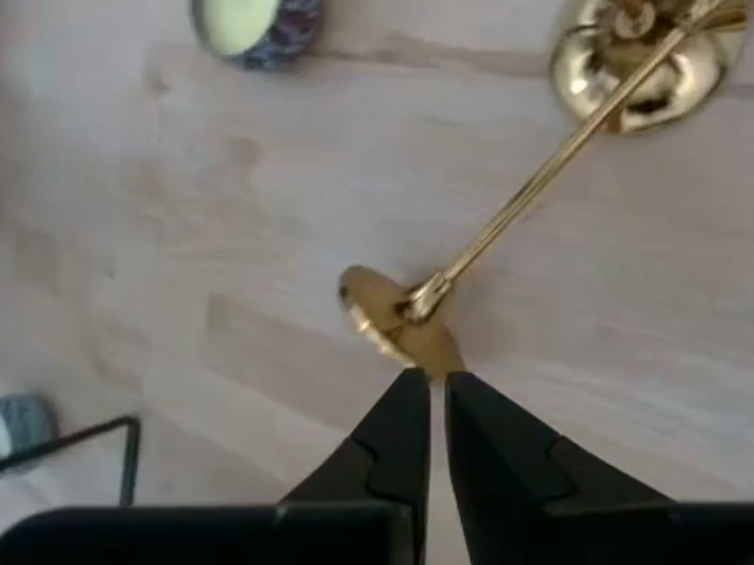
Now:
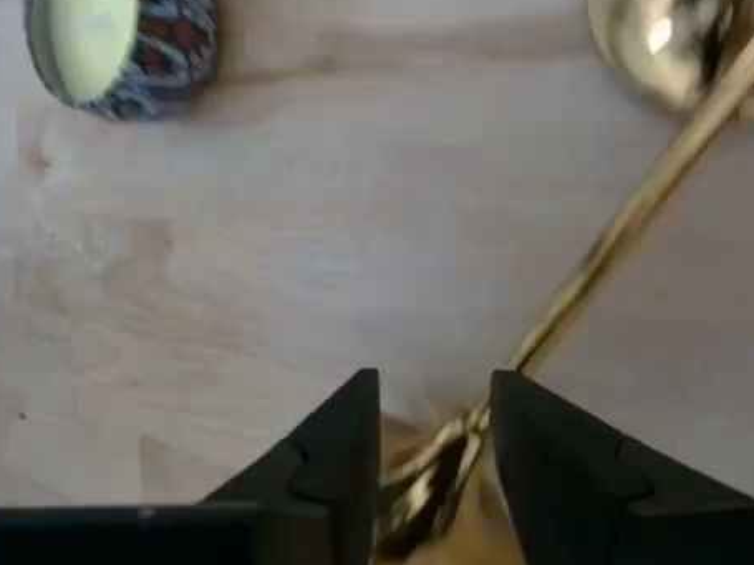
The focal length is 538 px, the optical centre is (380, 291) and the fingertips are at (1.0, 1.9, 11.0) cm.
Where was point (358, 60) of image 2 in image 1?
[408, 57]
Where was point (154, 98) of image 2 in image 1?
[272, 58]
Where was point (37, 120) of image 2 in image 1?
[162, 53]
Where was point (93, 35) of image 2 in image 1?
[236, 9]
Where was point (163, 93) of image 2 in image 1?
[278, 56]
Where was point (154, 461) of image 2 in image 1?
[219, 313]
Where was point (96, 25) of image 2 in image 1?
[239, 3]
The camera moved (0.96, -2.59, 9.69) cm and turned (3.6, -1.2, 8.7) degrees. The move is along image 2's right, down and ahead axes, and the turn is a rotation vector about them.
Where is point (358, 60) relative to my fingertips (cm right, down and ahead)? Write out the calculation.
Same point in image 1: (408, 57)
Lens distortion: small
Without the rotation = (408, 57) rotated by (-3.6, 1.2, -8.7) degrees = (386, 94)
Parallax in y = 94 - 60 = 34 px
Pixels from centre = 94 - 291 = -197 px
Depth = (focal length × move down - pixels from centre × move ahead) / parallax = (538 × (-2.59) - (-197) × 9.69) / 34 = (-1393.42 - (-1908.93)) / 34 = 515.51 / 34 = 15.2 cm
Right of the camera = (x - centre x) × depth / focal length = (358 - 380) × 15.2 / 538 = -0.6 cm
Down from the camera = (y - centre y) × depth / focal length = (60 - 291) × 15.2 / 538 = -6.5 cm
Offset = (right, down, depth) - fingertips = (-0.6, -6.5, 15.2) - (1.0, 1.9, 11.0) = (-1.6, -8.4, 4.2) cm
Would closing now pinch that exact spot? no
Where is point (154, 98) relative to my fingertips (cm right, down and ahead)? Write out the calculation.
Same point in image 1: (272, 58)
Lens distortion: small
Without the rotation = (272, 58) rotated by (-3.6, 1.2, -8.7) degrees = (256, 115)
Parallax in x = 256 - 154 = 102 px
Pixels from centre = 256 - 380 = -124 px
Depth = (focal length × move right - pixels from centre × move ahead) / parallax = (538 × 0.96 - (-124) × 9.69) / 102 = (516.48 - (-1201.56)) / 102 = 1718.04 / 102 = 16.8 cm
Right of the camera = (x - centre x) × depth / focal length = (154 - 380) × 16.8 / 538 = -7.1 cm
Down from the camera = (y - centre y) × depth / focal length = (98 - 291) × 16.8 / 538 = -6.0 cm
Offset = (right, down, depth) - fingertips = (-7.1, -6.0, 16.8) - (1.0, 1.9, 11.0) = (-8.1, -7.9, 5.8) cm
Would closing now pinch that exact spot? no
